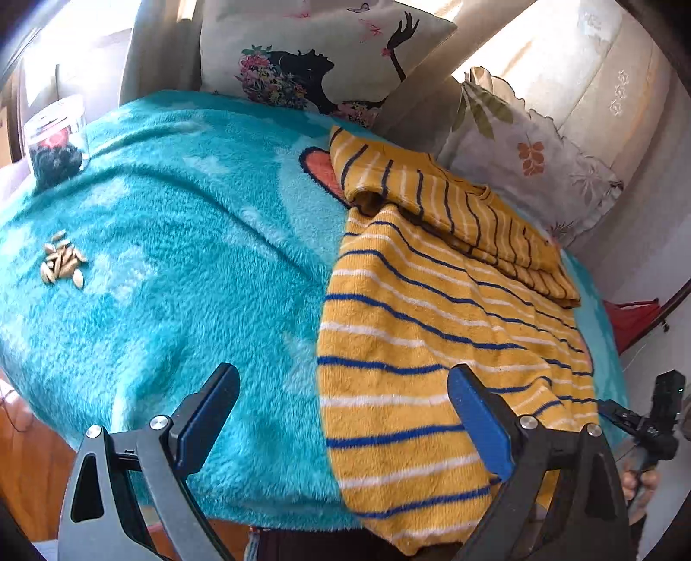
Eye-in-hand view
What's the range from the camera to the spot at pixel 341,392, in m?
Approx. 0.123 m.
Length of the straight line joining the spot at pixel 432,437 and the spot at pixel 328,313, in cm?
Approx. 8.9 cm.
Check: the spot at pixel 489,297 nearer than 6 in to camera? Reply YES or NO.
NO.
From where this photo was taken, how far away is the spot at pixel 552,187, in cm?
Approx. 39.5 cm.
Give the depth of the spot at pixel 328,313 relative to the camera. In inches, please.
Approx. 5.9 in.
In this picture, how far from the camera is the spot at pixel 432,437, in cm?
Approx. 11.5 cm.
